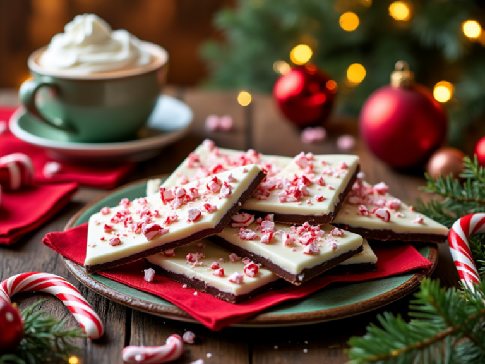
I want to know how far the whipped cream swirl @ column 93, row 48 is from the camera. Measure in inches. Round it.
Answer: The camera is 26 in from the whipped cream swirl @ column 93, row 48.
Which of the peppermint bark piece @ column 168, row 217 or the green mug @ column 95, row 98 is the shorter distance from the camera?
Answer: The peppermint bark piece is closest.
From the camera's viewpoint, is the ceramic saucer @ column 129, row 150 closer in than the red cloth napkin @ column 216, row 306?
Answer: Nope
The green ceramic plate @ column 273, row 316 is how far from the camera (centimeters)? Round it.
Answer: Maybe 46 cm.
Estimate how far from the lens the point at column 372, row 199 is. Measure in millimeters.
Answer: The point at column 372, row 199 sits about 560 mm away.
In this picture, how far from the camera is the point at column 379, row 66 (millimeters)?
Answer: 895 mm.
